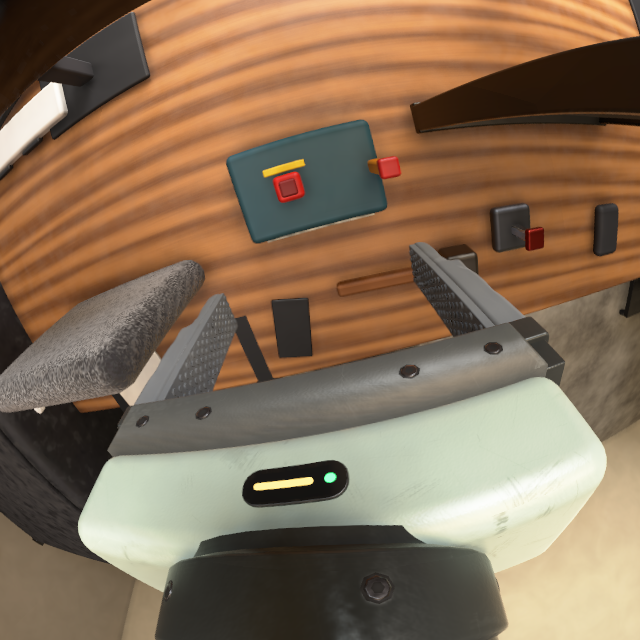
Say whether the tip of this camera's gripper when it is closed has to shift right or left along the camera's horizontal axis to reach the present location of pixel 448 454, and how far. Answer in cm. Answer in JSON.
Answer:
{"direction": "right", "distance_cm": 2.2}

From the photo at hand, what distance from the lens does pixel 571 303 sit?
150.7 centimetres

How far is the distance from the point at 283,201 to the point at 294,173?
48 mm

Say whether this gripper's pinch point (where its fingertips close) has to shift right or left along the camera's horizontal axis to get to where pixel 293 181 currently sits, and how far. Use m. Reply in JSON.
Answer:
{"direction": "left", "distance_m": 0.039}

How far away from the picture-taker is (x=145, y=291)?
49.5cm

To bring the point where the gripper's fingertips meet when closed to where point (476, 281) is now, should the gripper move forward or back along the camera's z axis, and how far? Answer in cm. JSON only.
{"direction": "back", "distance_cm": 6.9}

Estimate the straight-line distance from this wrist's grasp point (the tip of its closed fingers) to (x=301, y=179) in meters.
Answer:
0.353

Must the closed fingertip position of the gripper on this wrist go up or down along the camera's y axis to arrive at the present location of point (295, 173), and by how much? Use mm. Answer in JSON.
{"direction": "up", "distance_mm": 205}

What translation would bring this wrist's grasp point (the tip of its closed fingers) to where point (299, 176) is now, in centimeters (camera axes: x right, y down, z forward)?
(-3.1, -20.1, 27.3)

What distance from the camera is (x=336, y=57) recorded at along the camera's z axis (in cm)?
43.9

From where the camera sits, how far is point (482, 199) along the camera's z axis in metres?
0.570

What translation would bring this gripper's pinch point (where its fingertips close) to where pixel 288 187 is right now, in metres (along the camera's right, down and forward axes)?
(-0.047, -0.181, 0.270)

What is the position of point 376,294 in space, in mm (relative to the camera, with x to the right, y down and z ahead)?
(120, -54, 672)

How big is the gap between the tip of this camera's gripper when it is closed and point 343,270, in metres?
0.469

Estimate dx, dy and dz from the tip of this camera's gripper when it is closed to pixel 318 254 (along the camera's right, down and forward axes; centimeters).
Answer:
(-0.2, -11.1, 44.2)

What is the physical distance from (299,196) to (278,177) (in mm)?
45

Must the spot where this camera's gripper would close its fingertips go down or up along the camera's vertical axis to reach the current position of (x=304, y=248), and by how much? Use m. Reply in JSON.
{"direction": "up", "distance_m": 0.122}

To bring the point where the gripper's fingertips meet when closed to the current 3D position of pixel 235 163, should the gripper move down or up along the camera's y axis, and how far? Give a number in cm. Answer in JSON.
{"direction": "up", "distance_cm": 23.0}

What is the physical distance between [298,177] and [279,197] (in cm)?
4.3

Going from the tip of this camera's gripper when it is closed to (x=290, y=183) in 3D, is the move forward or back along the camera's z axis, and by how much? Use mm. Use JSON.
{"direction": "forward", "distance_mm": 267}
